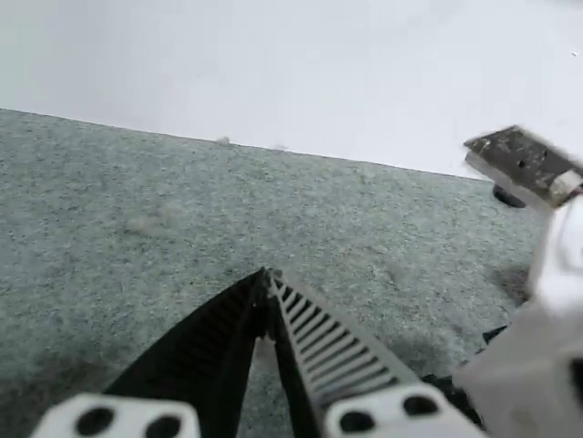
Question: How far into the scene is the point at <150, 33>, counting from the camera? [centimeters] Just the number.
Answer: 39.2

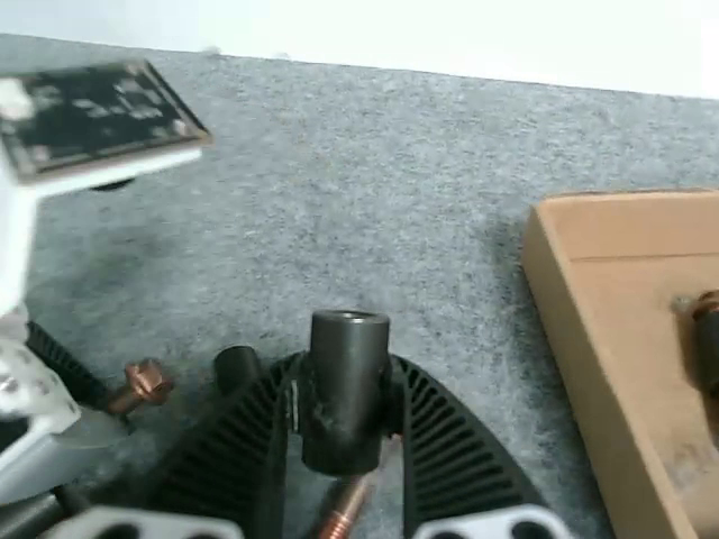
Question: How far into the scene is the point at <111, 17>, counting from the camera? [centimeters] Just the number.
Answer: 42.3

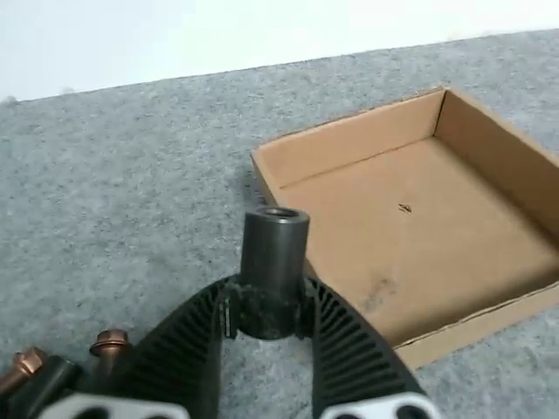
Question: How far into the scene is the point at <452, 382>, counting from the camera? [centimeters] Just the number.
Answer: 18.3

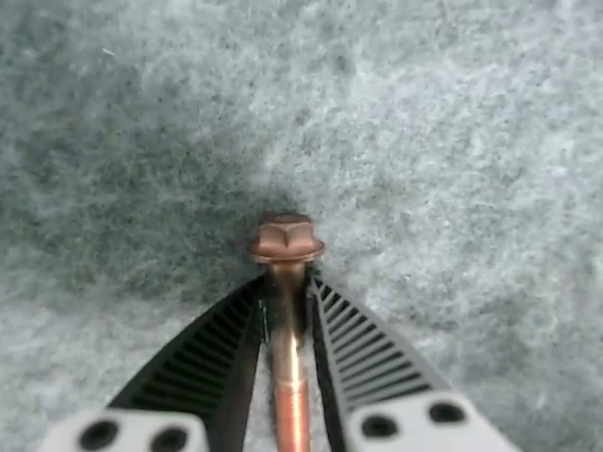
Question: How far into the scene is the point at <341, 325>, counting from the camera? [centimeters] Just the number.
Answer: 10.0

